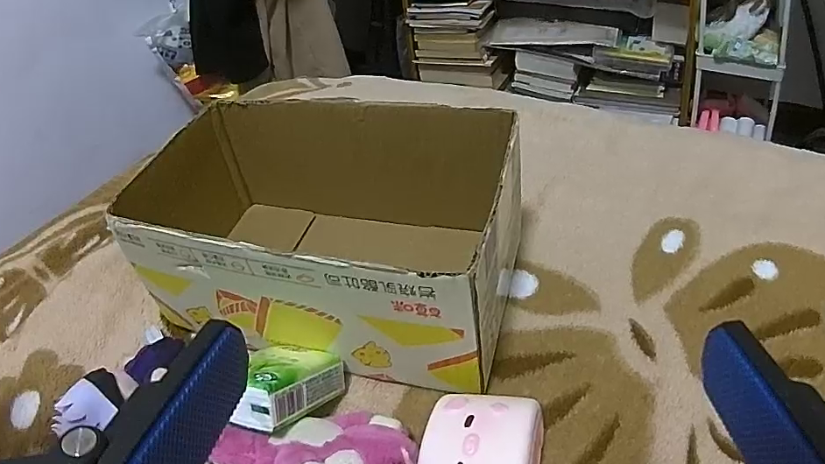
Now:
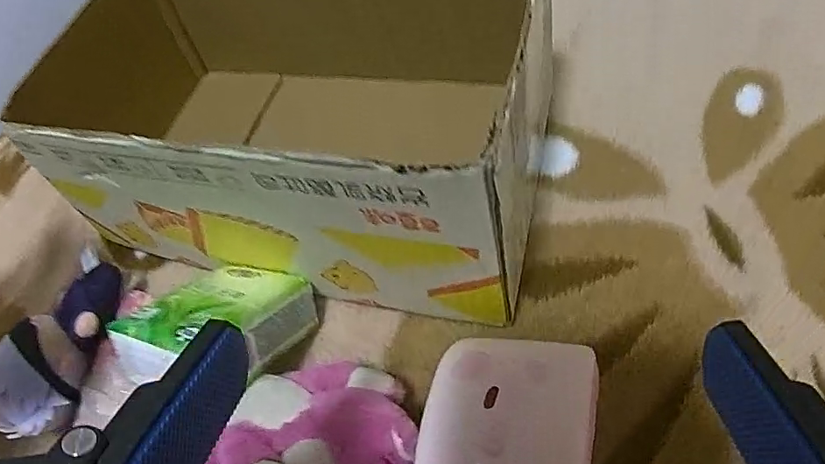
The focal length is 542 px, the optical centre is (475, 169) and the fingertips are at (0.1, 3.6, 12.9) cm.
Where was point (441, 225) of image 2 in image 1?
[442, 312]
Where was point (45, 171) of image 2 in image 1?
[138, 260]
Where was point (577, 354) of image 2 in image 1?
[530, 402]
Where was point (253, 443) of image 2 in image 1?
[303, 453]
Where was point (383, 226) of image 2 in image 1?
[404, 313]
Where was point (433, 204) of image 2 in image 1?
[438, 297]
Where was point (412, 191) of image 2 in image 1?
[427, 288]
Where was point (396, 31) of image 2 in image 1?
[406, 188]
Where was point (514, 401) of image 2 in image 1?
[485, 424]
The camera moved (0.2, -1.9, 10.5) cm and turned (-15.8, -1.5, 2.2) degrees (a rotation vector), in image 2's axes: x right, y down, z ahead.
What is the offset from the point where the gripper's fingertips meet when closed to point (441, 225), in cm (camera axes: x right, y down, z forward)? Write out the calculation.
Match in image 1: (442, 312)
Lens distortion: too large to triangulate
Depth by eye ≈ 16.3 cm
Right of the camera = (x − centre x) × depth / focal length = (441 − 475) × 16.3 / 542 = -1.0 cm
Down from the camera = (y − centre y) × depth / focal length = (225 − 169) × 16.3 / 542 = 1.7 cm
Offset = (right, down, depth) − fingertips = (-1.0, 1.7, 16.3) − (0.1, 3.6, 12.9) = (-1.1, -1.9, 3.4) cm
If I closed now, would that point be between the fingertips? no
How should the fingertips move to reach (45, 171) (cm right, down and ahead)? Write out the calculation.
Match in image 1: (138, 260)
Lens distortion: too large to triangulate
Depth by eye ≈ 20.4 cm
Right of the camera ≈ -21.1 cm
Down from the camera ≈ 0.1 cm
Offset = (right, down, depth) − fingertips = (-21.1, 0.1, 20.4) − (0.1, 3.6, 12.9) = (-21.2, -3.5, 7.5) cm
If I closed now, would that point be between the fingertips? no
